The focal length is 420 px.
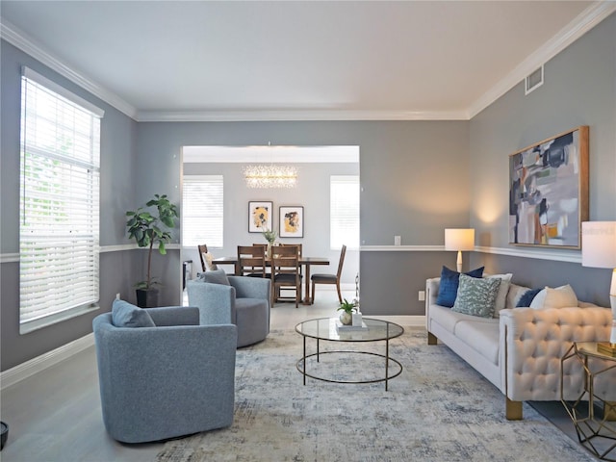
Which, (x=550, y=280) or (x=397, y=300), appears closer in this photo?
(x=550, y=280)

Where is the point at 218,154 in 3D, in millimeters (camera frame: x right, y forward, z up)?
(-1854, 8625, 1576)

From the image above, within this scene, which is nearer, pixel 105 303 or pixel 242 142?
pixel 105 303

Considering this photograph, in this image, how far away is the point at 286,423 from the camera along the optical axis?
261cm

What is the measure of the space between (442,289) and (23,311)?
3819 mm

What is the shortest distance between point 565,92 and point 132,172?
16.0 ft

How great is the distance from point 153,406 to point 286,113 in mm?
4103

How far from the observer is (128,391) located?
2266mm

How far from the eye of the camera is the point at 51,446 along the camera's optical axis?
2.33 metres

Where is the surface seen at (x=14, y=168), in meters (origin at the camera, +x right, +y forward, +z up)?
(-2.34, 3.34, 0.50)

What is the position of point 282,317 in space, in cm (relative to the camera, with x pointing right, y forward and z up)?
(-36, 589, -121)

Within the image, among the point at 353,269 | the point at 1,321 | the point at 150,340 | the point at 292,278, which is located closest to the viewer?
the point at 150,340

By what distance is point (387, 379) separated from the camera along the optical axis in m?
3.17

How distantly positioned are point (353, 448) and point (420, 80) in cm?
355

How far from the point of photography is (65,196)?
4082mm

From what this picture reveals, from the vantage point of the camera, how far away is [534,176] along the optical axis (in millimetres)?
3760

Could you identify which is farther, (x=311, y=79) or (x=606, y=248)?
(x=311, y=79)

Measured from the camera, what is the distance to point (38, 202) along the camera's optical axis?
3.68m

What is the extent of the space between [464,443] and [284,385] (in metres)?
1.37

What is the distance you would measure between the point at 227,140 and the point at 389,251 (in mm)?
2614

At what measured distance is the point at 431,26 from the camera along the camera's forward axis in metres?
3.21

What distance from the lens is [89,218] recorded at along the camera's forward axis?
14.8 ft

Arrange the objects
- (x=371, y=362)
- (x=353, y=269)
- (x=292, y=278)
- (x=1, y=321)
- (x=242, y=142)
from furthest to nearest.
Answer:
1. (x=353, y=269)
2. (x=292, y=278)
3. (x=242, y=142)
4. (x=371, y=362)
5. (x=1, y=321)
